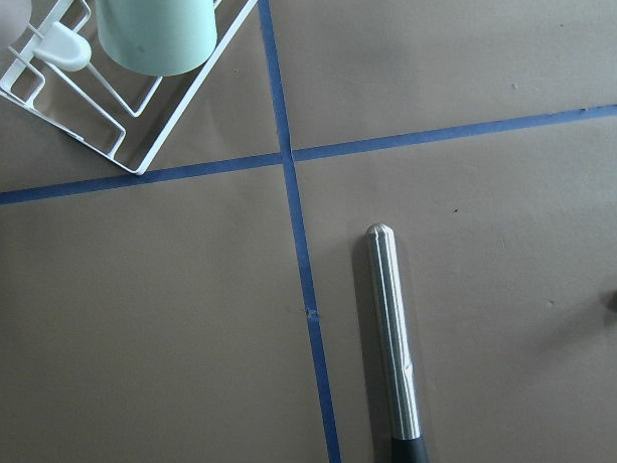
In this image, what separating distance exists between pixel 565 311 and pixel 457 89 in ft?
0.70

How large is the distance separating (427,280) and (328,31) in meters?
0.23

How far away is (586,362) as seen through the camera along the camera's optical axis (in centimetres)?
40.1

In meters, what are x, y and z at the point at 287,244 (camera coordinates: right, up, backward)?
(-0.018, -0.010, -0.389)

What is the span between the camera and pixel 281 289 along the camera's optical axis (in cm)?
38.7

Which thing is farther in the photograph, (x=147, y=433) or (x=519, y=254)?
(x=519, y=254)

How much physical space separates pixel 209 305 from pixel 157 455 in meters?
0.13

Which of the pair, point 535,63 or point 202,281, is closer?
point 202,281

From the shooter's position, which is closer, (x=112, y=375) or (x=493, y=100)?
(x=112, y=375)

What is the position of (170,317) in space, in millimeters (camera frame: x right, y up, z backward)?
(-112, -70, -380)

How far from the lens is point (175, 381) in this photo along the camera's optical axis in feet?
1.24

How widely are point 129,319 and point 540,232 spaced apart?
0.35 metres

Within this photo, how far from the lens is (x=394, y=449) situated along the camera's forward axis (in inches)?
14.71

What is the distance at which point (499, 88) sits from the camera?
406 millimetres

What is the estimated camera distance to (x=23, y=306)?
37.2 centimetres

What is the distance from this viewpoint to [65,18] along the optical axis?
381mm

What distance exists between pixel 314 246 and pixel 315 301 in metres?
0.05

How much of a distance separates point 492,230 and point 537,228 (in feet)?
0.13

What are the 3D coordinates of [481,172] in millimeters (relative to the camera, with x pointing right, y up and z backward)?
(148, 50, -402)

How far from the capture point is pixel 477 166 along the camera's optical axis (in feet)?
1.32

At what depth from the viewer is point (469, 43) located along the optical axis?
406 mm
